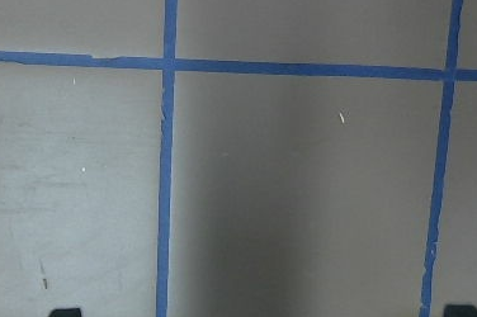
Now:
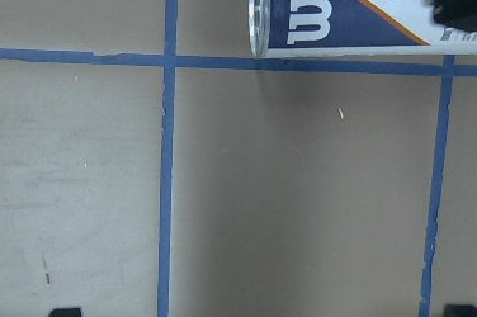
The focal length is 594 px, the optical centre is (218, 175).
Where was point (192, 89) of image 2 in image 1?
[192, 93]
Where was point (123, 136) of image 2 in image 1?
[122, 140]
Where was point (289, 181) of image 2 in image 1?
[289, 186]
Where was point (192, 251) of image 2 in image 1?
[191, 256]
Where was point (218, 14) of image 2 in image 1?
[219, 17]
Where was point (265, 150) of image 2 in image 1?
[265, 154]
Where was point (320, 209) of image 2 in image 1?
[320, 214]
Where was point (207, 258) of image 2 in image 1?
[206, 263]
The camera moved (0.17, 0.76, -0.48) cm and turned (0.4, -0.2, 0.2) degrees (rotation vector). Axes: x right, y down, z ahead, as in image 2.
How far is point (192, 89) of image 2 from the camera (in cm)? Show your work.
Same point in image 1: (192, 93)
Lens distortion: small
With the camera's turn undone = (192, 93) rotated by (-0.4, 0.2, -0.2) degrees = (194, 97)
Shift in y = 97 - 89 = 8 px, too small to triangulate
Estimated depth ≈ 49.8 cm
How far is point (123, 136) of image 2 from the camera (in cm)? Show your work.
Same point in image 1: (122, 140)
Lens distortion: small
With the camera's turn undone = (122, 140) rotated by (-0.4, 0.2, -0.2) degrees = (124, 145)
Shift in y = 145 - 136 = 9 px, too small to triangulate
Estimated depth ≈ 50.1 cm
